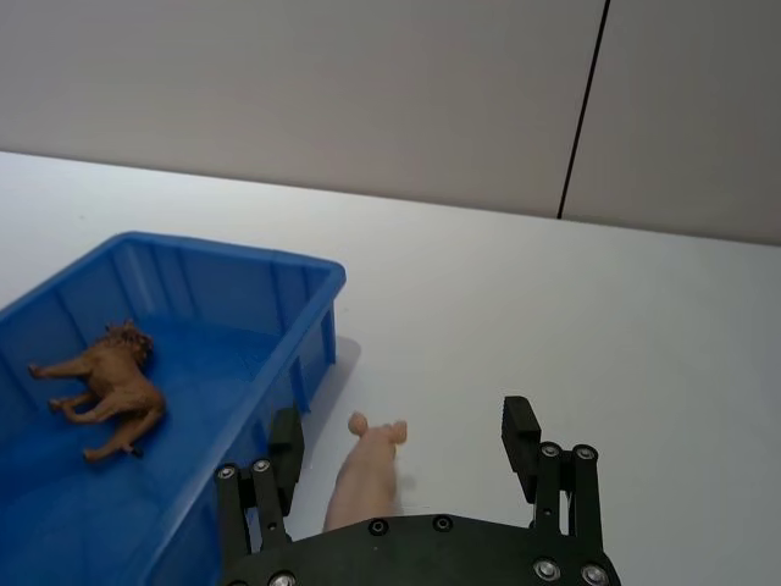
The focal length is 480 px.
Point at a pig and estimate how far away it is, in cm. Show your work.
Location: (364, 477)
Edges: (339, 471), (397, 482)
Size in the image = sqrt((397 - 339)**2 + (482 - 471)**2) = 59 px
Physical size ~ 2.7 cm
Depth = focal length * physical size / size in the image = 480 * 2.7 / 59 = 22.0 cm
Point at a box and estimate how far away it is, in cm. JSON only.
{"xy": [299, 264], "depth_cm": 31.9}
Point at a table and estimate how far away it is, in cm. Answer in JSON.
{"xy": [586, 319], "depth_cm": 38.2}
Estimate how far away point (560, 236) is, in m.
0.49
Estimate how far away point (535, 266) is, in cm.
44.6
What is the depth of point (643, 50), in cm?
42.6
